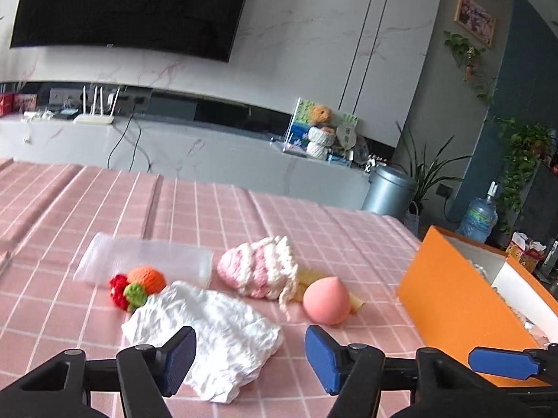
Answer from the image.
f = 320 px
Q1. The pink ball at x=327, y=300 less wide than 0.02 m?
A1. no

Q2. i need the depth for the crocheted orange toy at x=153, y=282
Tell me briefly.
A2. 0.285 m or so.

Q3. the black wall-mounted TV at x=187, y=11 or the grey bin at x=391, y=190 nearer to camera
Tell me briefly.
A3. Should be the black wall-mounted TV.

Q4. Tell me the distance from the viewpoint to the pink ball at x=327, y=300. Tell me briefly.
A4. 0.333 m or so.

